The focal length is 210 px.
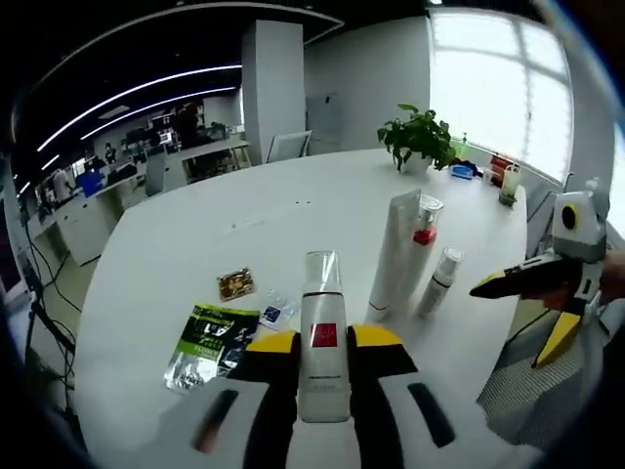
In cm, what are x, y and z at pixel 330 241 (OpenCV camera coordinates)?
(3.0, 1.8, 44.3)

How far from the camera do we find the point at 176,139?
3.531m

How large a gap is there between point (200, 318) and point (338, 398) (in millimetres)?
276

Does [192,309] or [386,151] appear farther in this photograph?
[386,151]

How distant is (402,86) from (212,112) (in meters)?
4.543

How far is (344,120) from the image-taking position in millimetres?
2886

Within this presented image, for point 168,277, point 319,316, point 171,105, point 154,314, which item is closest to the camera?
point 319,316

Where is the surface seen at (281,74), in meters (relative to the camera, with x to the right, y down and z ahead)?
(-0.488, -2.207, 2.216)

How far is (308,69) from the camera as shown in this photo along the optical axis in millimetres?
2962

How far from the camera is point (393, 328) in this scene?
25.8 centimetres

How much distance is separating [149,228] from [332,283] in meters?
0.688

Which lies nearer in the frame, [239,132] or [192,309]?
[192,309]

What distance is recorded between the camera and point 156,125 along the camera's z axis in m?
3.100

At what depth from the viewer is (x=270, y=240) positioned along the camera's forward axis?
1.480 ft

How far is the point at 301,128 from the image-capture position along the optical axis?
113.33 inches

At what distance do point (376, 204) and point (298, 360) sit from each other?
560mm

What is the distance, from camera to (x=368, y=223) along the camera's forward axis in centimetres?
50.5
